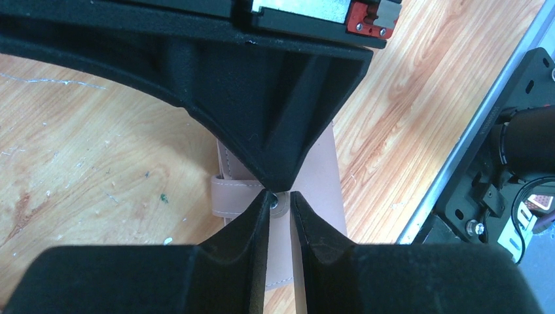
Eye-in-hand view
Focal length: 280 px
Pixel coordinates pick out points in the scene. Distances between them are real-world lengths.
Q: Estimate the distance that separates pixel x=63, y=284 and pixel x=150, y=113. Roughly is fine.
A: 15 cm
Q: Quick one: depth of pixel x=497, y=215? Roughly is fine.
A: 25 cm
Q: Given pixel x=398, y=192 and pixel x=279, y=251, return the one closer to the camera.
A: Pixel x=279, y=251
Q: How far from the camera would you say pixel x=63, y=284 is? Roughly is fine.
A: 3 cm
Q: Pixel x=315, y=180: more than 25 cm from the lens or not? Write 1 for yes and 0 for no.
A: 0
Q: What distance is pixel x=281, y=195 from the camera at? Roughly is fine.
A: 16 cm
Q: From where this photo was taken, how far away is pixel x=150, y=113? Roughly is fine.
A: 16 cm
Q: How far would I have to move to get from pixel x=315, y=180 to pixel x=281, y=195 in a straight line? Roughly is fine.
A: 3 cm
